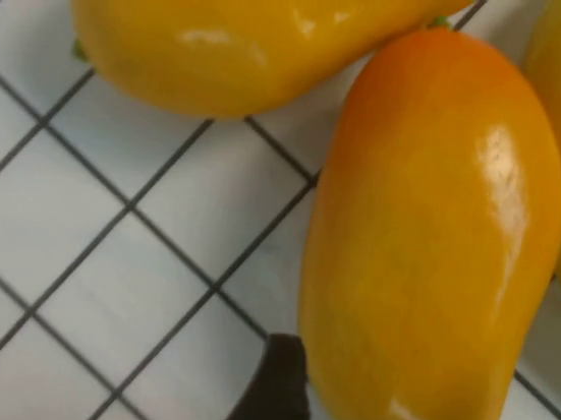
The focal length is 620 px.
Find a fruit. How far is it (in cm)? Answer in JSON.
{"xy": [436, 234], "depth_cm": 15.7}
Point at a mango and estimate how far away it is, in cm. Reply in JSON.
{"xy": [556, 61], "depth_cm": 18.1}
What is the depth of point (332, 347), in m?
0.169
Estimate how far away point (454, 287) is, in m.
0.158
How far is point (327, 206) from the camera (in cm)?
17.4
